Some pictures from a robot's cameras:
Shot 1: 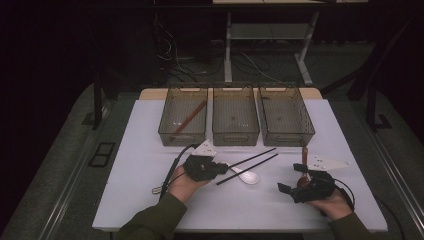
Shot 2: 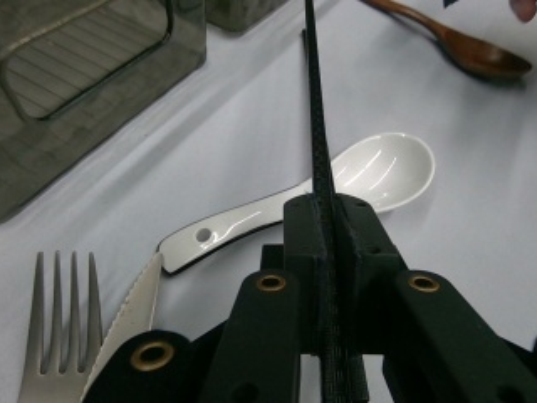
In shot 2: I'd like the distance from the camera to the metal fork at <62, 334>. 136 millimeters.
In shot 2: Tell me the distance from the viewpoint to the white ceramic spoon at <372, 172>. 181 millimeters.
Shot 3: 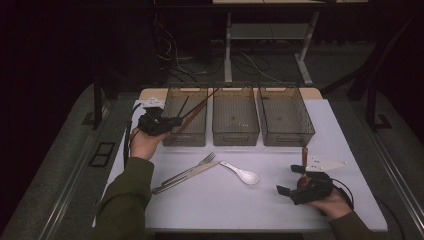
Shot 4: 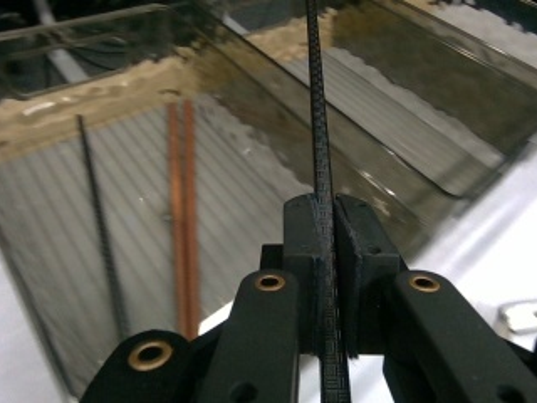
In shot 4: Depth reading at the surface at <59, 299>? 212 millimeters.
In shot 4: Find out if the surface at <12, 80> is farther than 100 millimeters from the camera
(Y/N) Y.
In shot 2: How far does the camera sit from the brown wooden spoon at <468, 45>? 256 millimeters.
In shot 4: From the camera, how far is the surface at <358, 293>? 76 millimeters.
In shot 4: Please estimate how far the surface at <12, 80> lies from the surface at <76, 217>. 105 millimeters.
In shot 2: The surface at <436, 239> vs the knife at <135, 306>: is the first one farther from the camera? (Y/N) Y.
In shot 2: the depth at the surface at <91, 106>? 165 millimeters.
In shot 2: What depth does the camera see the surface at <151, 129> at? 195 millimeters.
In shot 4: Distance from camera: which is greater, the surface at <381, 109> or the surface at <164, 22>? The surface at <381, 109>.
